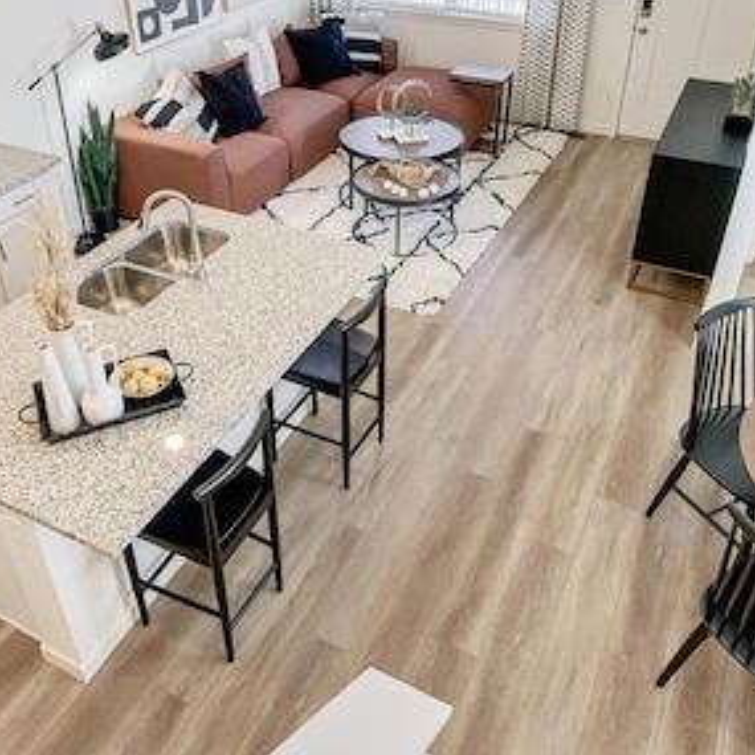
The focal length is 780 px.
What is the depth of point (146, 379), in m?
2.54
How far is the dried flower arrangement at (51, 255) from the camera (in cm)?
219.5
